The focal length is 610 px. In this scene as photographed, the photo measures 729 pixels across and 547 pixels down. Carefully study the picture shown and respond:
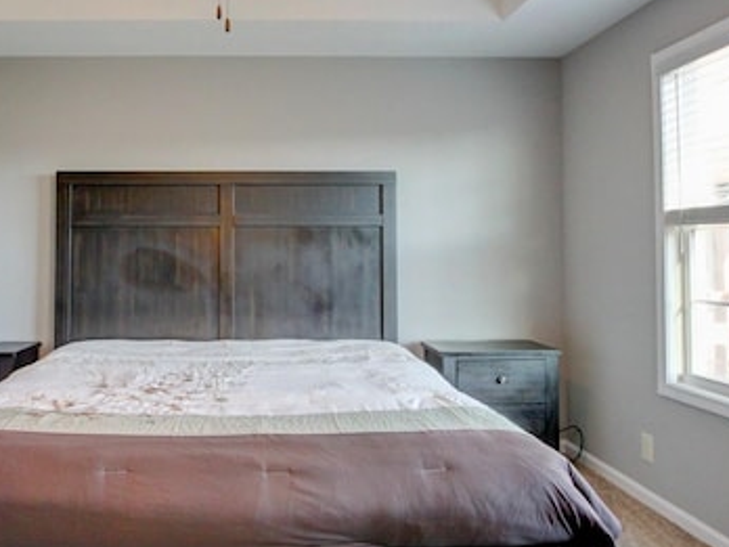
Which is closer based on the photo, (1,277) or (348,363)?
(348,363)

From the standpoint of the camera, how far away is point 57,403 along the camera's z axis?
1.86m

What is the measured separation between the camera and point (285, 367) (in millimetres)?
2632

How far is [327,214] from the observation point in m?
3.56

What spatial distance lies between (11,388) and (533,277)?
2.93 metres

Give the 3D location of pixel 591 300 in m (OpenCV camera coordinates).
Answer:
(1.20, 0.13, 3.66)

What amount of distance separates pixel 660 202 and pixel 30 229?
10.8 ft

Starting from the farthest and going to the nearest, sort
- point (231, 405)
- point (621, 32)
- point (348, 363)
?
point (621, 32) > point (348, 363) > point (231, 405)

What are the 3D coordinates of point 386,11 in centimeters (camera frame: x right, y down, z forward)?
(10, -132, 305)

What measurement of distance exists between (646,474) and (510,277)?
1188 mm

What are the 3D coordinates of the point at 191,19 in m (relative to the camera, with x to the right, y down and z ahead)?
(-0.86, -1.27, 2.88)

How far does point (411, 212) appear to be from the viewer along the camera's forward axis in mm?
3706

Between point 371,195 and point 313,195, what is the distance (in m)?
0.34

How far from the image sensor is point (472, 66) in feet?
12.3

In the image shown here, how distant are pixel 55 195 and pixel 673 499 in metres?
3.44

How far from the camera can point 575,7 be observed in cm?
304

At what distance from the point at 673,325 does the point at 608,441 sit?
81cm

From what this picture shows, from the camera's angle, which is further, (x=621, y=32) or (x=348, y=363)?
(x=621, y=32)

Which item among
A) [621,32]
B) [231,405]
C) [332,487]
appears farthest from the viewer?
[621,32]

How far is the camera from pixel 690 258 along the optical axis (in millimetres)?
3015

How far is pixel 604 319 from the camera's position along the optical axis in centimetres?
356

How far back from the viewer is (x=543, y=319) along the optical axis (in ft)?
12.8

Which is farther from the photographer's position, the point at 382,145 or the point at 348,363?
the point at 382,145
